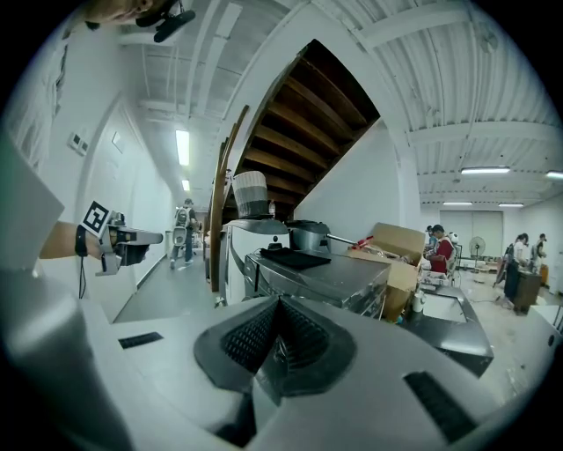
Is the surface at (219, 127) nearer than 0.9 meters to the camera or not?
No

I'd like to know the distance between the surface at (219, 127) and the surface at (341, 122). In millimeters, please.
Straight line: 1780 millimeters.

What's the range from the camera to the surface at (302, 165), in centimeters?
That's 178.9 centimeters.

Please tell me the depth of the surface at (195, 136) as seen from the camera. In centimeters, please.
Roughly 179.9 centimeters.

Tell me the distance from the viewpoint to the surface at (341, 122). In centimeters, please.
Roughly 129.7 centimeters.

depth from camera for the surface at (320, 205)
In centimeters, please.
Roughly 204.7 centimeters from the viewpoint.

